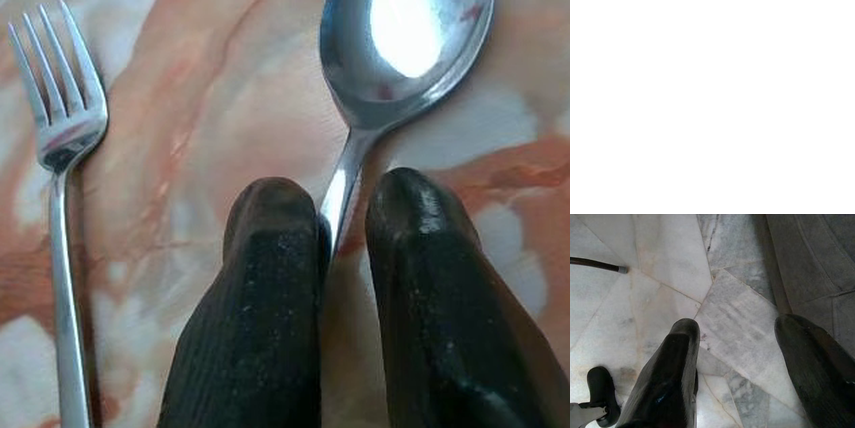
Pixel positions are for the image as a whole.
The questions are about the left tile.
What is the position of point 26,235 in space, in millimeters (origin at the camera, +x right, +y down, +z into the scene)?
(-70, 6, 150)

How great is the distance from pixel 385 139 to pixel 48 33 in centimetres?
12.3

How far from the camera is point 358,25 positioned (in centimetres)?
13.5

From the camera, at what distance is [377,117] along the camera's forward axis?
0.131 m

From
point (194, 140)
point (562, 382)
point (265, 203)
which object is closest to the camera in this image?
point (562, 382)

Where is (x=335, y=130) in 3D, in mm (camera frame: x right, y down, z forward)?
(12, -20, 130)

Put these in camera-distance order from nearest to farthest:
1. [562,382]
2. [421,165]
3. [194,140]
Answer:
1. [562,382]
2. [421,165]
3. [194,140]

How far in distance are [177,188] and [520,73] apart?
0.088 metres

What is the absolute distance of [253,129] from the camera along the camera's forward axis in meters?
0.139

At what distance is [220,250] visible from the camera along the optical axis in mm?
128

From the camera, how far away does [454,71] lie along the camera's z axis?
5.02 inches

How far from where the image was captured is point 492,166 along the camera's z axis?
116 millimetres

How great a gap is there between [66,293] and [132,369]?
2.7 centimetres

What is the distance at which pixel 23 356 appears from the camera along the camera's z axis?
0.134 metres

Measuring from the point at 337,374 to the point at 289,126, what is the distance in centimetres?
6.1

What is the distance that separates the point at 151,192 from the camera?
0.142m

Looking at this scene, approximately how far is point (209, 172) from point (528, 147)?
0.250ft

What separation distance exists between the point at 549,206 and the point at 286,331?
0.239 ft

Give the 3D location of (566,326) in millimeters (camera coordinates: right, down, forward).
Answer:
(52, 21, 99)

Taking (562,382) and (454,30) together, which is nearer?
(562,382)

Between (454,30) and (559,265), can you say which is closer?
(559,265)

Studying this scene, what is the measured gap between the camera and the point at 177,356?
6.7 cm

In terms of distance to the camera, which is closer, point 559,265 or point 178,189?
point 559,265
